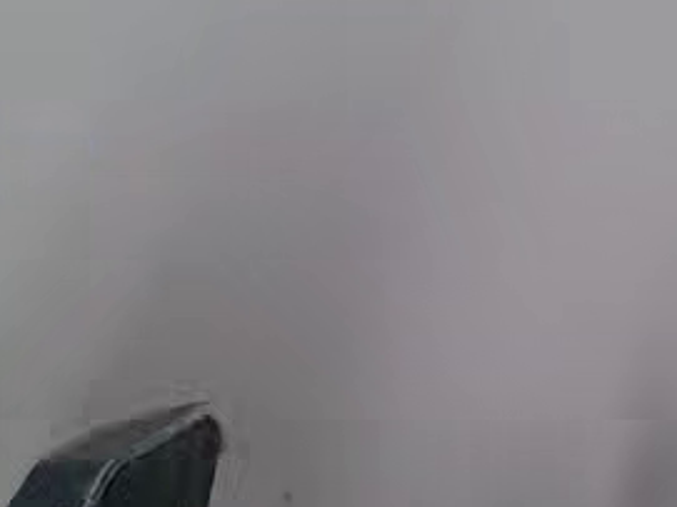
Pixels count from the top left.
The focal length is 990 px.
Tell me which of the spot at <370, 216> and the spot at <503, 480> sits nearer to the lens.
the spot at <503, 480>
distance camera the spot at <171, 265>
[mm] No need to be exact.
143 mm
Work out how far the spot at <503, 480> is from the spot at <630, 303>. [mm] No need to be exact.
36 mm
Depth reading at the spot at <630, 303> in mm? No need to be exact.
146 mm
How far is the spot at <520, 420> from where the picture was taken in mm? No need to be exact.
134 mm
